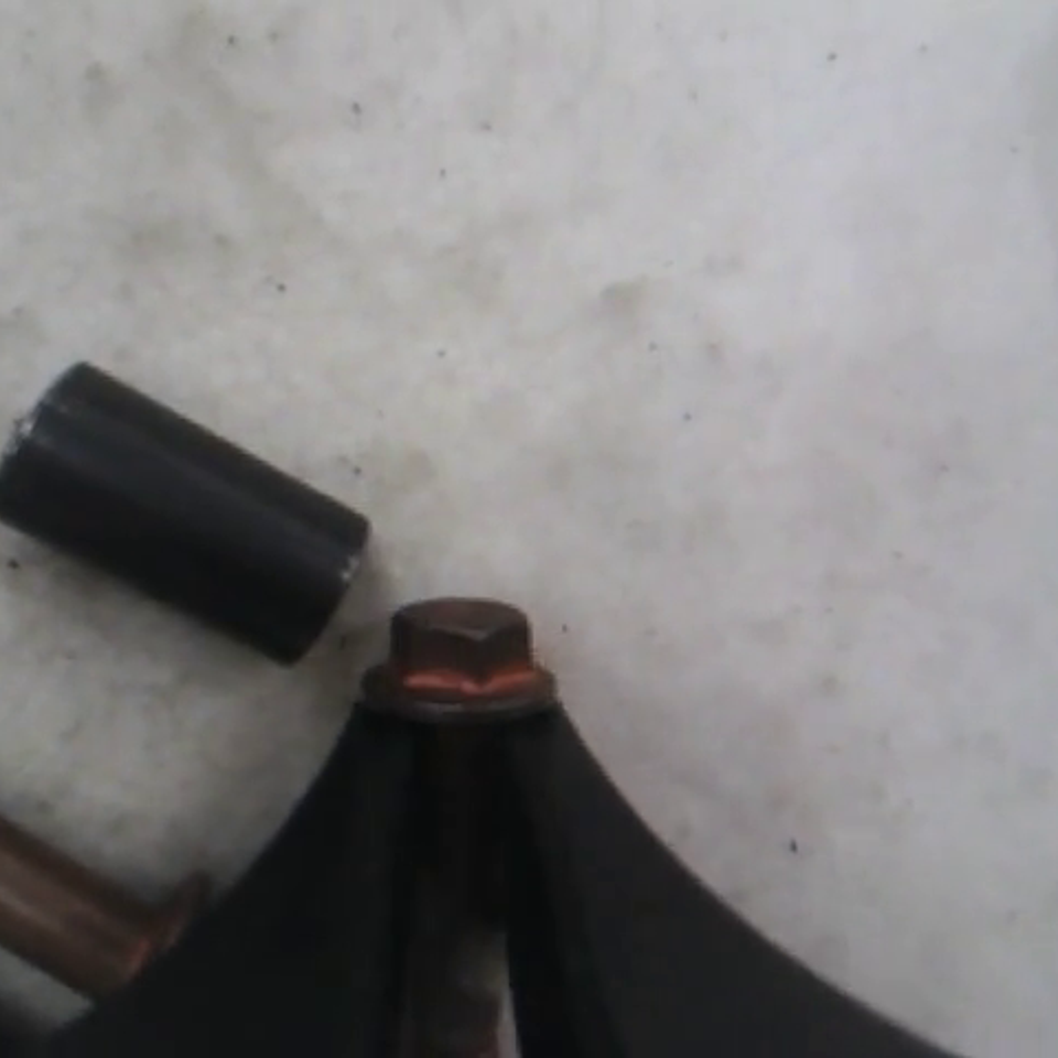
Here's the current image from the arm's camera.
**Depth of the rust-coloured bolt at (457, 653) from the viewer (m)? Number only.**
0.105

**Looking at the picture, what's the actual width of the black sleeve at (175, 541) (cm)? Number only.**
1.6

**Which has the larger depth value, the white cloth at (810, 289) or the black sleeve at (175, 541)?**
white cloth

